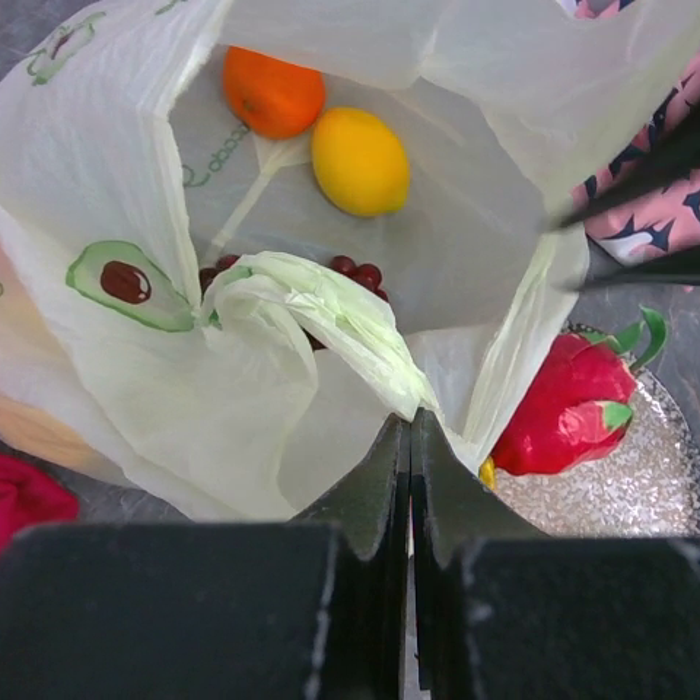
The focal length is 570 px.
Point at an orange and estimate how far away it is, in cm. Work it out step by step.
Location: (274, 95)
Opposite edges: (224, 83), (320, 112)
Size in pixels = sqrt((320 - 224)**2 + (112 - 83)**2) = 100 px
Actual size ~ 7.0 cm
Depth = focal length * actual size / size in pixels = 570 * 7.0 / 100 = 39.9 cm
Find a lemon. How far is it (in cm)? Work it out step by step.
Location: (359, 156)
Opposite edges: (360, 110), (360, 216)
Size in pixels = 216 - 110 = 106 px
Actual size ~ 7.7 cm
Depth = focal length * actual size / size in pixels = 570 * 7.7 / 106 = 41.4 cm
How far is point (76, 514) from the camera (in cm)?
32.5
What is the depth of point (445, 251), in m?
0.479
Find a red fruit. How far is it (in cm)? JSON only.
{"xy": [369, 270], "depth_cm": 40.2}
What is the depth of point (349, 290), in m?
0.138
